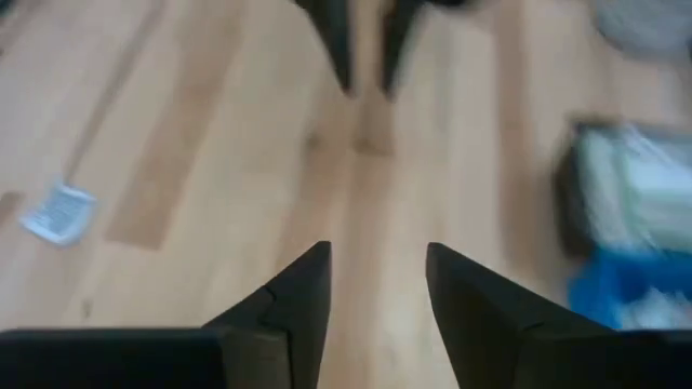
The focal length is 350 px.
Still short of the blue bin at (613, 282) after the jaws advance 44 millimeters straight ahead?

Yes.

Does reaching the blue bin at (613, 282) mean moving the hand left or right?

right

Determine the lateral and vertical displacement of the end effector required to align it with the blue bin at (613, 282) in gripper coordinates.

Right: 156 millimeters and down: 72 millimeters.

